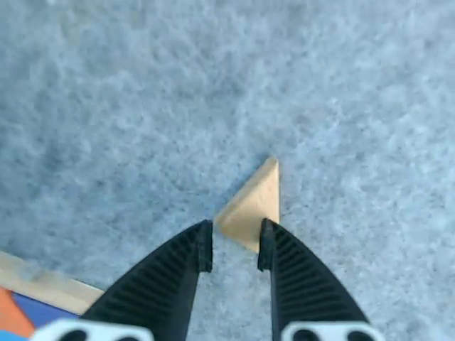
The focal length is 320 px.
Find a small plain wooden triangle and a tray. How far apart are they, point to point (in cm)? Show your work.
Small plain wooden triangle: pixel (255, 204), depth ≈ 12.0 cm
Tray: pixel (39, 286), depth ≈ 13.4 cm
Difference across the image ≈ 9.6 cm
Depth difference = 13.4 - 12.0 = 1.4 cm
Straight-line distance = √(difference across the image² + depth difference²) = √(9.6² + 1.4²) = 9.7 cm
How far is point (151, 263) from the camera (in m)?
0.097
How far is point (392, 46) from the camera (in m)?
0.100
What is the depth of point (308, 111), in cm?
10.9
